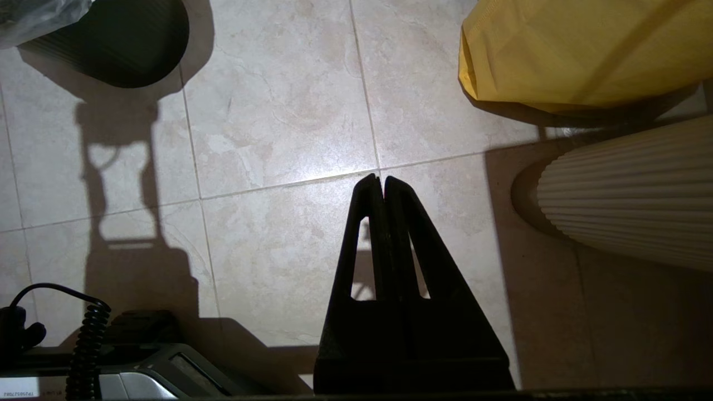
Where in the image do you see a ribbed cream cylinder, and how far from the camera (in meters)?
[629, 201], 0.354 meters

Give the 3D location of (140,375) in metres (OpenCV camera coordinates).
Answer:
(-0.225, 0.180, 0.373)

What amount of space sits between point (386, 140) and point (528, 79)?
227 millimetres

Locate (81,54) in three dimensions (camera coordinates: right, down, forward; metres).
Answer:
(-0.357, -0.192, 0.463)

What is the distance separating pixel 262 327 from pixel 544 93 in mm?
547

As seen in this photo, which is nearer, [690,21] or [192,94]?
[690,21]

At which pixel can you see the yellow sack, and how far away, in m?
(567, 52), 0.392 m

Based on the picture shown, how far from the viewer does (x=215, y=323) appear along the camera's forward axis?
0.598m

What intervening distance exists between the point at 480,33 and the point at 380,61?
16.3cm

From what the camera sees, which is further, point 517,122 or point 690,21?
point 517,122

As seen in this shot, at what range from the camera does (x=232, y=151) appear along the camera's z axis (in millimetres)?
601

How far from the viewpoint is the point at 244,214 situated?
0.599 m

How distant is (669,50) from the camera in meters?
0.331

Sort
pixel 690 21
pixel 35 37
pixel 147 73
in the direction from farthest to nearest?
pixel 147 73 > pixel 35 37 > pixel 690 21

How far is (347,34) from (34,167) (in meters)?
0.576

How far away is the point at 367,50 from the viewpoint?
59.8 centimetres

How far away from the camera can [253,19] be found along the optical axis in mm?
603

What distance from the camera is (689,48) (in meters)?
0.323

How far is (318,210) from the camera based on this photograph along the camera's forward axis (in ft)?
1.957
